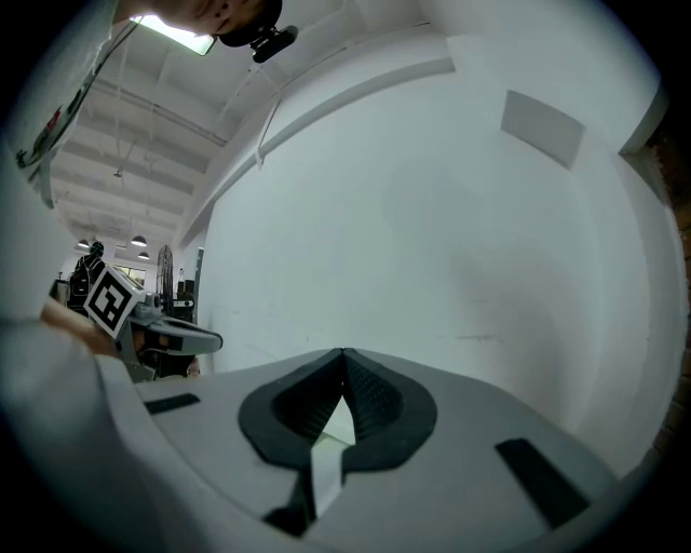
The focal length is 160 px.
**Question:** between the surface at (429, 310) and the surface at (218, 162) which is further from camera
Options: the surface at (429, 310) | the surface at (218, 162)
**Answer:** the surface at (218, 162)

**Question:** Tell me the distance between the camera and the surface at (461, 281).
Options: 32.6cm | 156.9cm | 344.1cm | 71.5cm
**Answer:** 32.6cm

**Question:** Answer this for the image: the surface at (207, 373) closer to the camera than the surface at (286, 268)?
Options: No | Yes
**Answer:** No

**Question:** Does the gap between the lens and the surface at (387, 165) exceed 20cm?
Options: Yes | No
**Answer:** Yes

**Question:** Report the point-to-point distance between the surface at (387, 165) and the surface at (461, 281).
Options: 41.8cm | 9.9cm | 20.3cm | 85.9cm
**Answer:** 41.8cm

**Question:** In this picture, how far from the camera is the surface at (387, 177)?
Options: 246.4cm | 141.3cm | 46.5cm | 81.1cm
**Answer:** 46.5cm

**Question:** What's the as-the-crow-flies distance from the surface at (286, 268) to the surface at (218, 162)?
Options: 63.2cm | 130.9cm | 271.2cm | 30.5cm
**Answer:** 271.2cm

